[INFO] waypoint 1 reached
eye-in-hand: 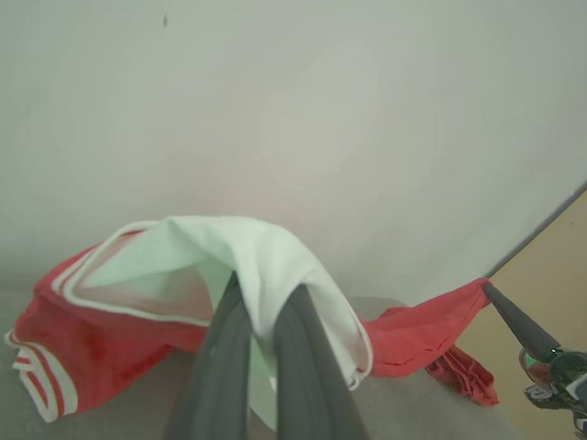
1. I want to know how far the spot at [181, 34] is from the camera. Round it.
12 in, roughly.
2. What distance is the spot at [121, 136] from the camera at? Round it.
The depth is 13 in.
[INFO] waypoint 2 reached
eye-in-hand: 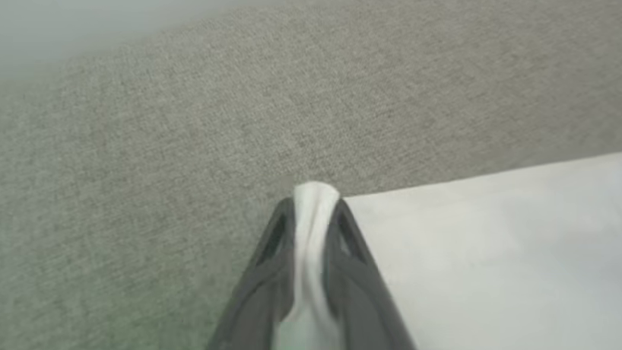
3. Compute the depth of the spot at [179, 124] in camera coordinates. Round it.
Roughly 5 in from the viewpoint.
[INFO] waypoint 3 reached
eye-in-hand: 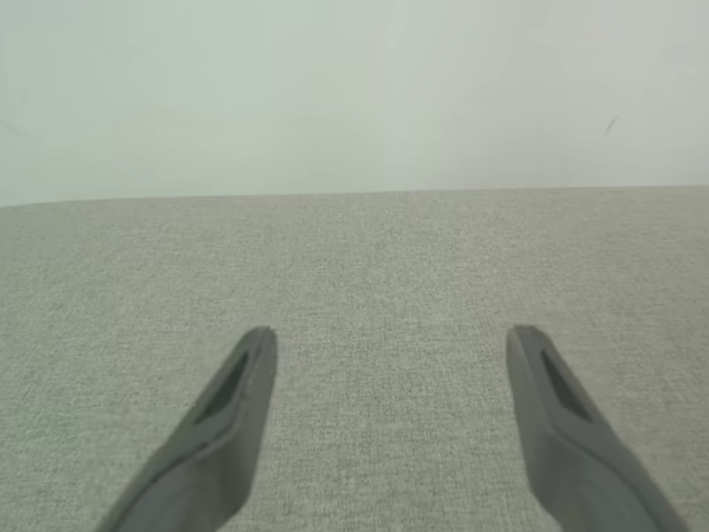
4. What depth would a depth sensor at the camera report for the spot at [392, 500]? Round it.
It's 7 in away.
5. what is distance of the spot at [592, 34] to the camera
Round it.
Approximately 22 in.
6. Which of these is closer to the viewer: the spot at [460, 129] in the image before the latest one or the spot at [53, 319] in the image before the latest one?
The spot at [53, 319] in the image before the latest one is the nearer one.
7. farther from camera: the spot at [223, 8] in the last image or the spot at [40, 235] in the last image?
My answer is the spot at [223, 8] in the last image.
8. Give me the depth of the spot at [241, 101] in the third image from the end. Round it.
The depth is 15 in.
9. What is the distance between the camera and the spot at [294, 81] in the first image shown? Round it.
16 in from the camera.
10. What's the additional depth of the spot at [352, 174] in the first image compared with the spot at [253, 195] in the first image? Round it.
My estimate is 3 in.
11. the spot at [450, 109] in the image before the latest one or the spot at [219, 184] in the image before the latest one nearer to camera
Looks like the spot at [219, 184] in the image before the latest one.
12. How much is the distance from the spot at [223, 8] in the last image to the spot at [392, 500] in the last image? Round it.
About 19 in apart.
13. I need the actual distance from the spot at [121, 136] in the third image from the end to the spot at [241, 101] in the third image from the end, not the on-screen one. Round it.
Best guess: 6 in.
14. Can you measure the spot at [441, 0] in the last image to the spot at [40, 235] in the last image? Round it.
Best guess: 15 in.
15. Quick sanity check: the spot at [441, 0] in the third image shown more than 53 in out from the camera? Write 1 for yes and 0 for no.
0
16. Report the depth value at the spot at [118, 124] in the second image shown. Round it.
That's 5 in.
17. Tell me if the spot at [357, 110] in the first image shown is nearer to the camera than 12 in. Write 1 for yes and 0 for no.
0
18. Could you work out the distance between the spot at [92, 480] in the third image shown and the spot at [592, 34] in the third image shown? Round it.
22 in or so.
